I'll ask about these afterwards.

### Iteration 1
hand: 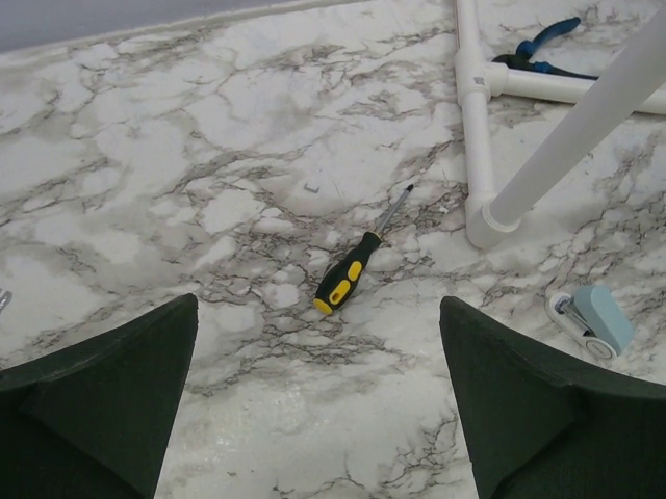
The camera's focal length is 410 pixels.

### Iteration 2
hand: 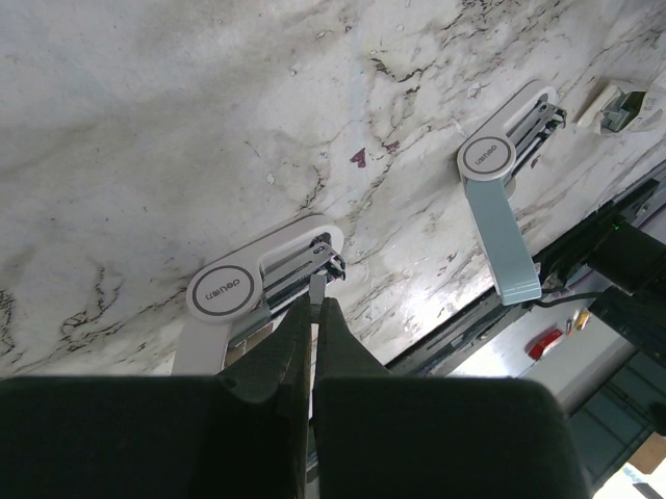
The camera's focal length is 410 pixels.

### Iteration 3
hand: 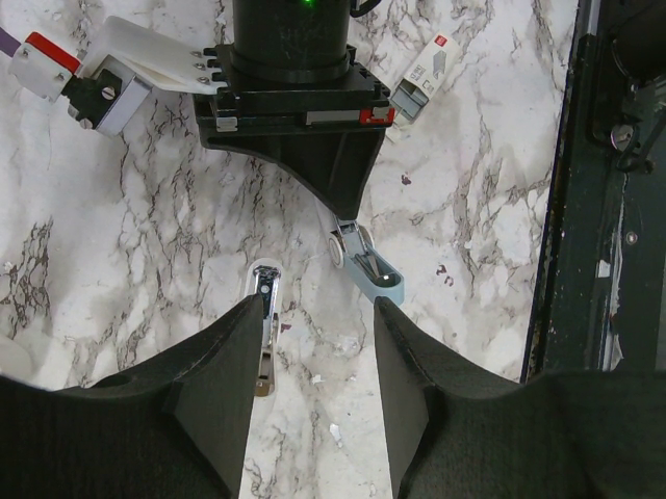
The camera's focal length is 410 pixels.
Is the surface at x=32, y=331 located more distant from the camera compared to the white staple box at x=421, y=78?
No.
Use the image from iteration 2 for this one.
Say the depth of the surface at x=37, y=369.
From the lens, the surface at x=37, y=369 is about 0.131 metres away.
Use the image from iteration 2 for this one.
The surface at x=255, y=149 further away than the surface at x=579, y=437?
No.
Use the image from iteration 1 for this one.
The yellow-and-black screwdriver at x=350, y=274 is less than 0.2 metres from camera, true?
No.
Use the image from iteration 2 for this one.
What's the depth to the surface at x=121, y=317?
The surface at x=121, y=317 has a depth from the camera of 0.138 metres.
